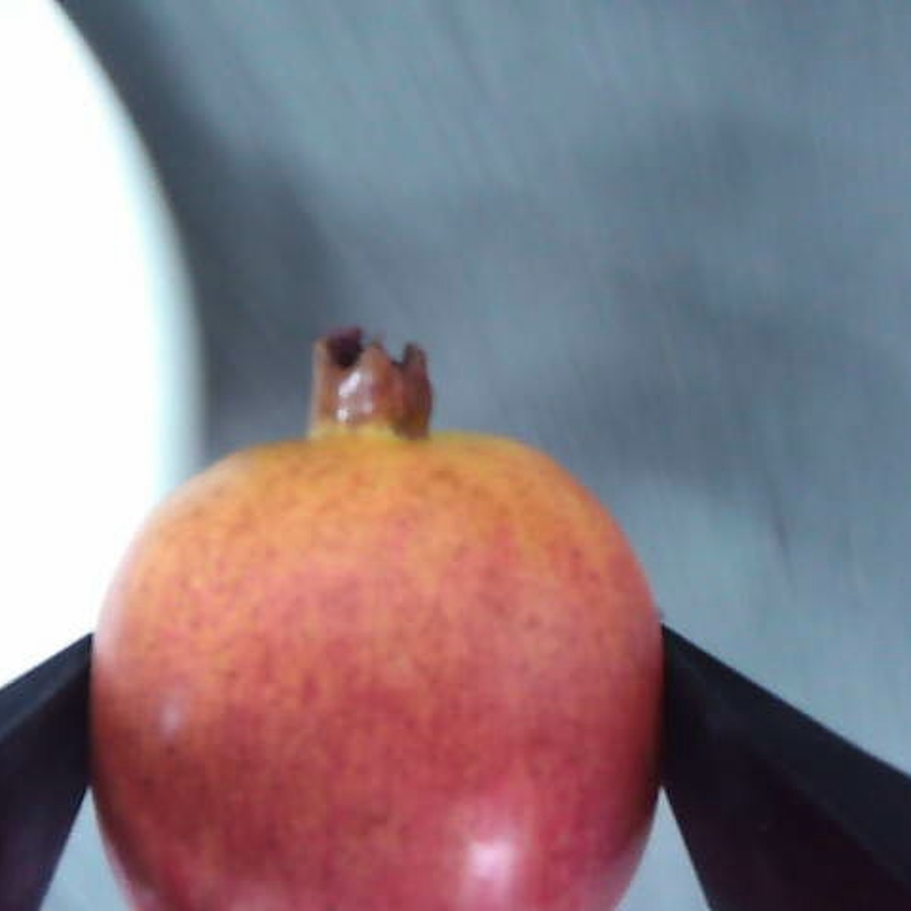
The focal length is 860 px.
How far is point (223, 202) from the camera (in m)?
0.180
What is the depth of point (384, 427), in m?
0.107
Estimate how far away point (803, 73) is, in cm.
15.9
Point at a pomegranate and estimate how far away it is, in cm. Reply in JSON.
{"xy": [376, 669], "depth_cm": 8.6}
